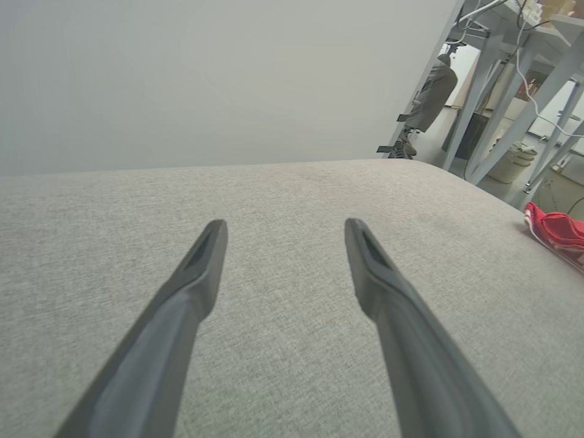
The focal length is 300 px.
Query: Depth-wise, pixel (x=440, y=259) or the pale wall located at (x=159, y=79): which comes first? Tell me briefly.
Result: Pretty sure it's pixel (x=440, y=259).
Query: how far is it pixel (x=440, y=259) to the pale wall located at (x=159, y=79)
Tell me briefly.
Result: About 0.448 m, straight-line.
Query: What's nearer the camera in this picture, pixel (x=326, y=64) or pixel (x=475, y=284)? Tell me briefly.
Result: It's pixel (x=475, y=284).
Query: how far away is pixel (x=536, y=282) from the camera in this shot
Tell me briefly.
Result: The depth is 0.299 m.
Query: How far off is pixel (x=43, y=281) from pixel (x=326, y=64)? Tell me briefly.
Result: They're about 0.579 m apart.
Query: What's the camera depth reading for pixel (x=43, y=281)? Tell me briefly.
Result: I'd estimate 0.148 m.
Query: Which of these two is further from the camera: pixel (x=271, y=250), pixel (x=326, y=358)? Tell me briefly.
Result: The farther one is pixel (x=271, y=250).
